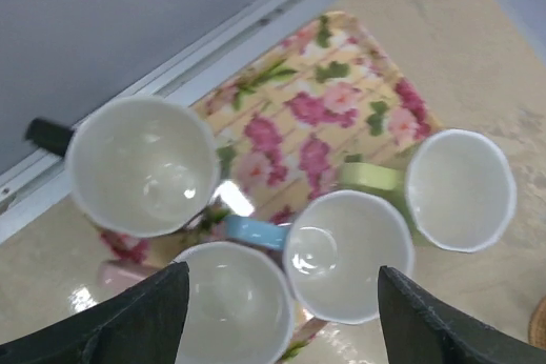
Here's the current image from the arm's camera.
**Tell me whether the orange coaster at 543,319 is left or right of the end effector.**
right

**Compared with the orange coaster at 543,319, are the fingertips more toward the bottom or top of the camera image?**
top

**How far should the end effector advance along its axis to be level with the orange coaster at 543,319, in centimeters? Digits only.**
10.2

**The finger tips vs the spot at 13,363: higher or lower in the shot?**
higher

